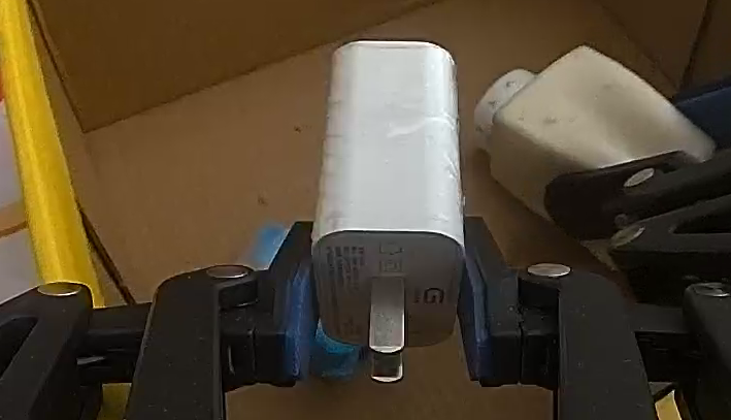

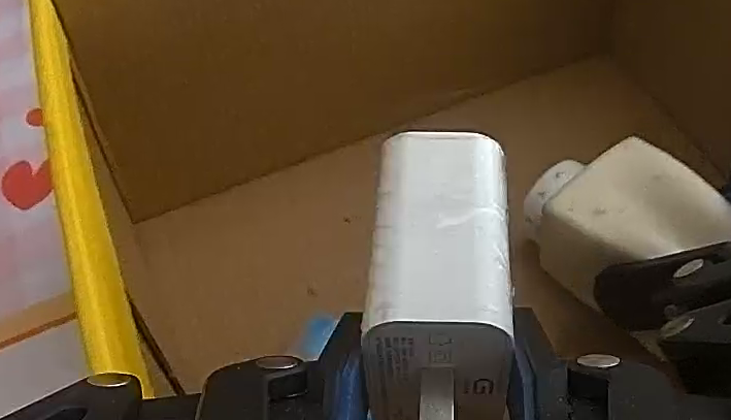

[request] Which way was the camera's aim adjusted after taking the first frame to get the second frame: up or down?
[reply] Up.
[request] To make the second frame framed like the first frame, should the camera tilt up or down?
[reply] Down.
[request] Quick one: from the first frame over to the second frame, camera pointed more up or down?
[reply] Up.
